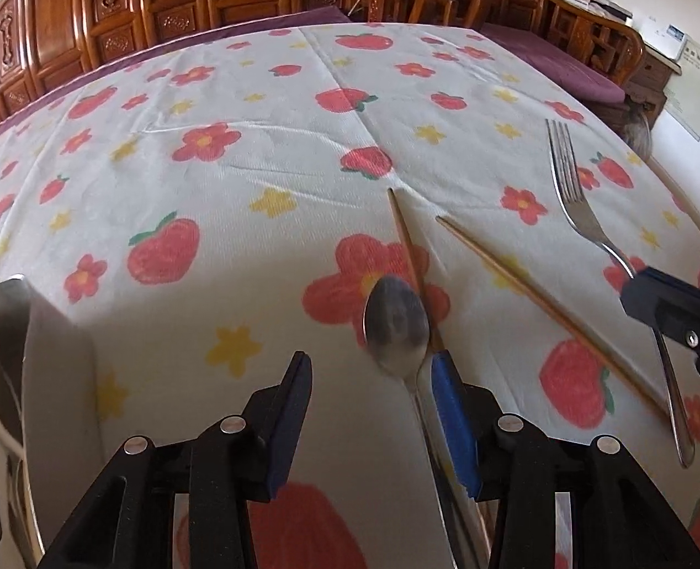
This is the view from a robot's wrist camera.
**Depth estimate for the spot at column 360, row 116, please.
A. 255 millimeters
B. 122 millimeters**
A.

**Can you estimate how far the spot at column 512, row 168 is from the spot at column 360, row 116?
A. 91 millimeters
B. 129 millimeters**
B.

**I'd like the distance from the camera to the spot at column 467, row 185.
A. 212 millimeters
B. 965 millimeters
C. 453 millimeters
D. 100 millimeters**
A.

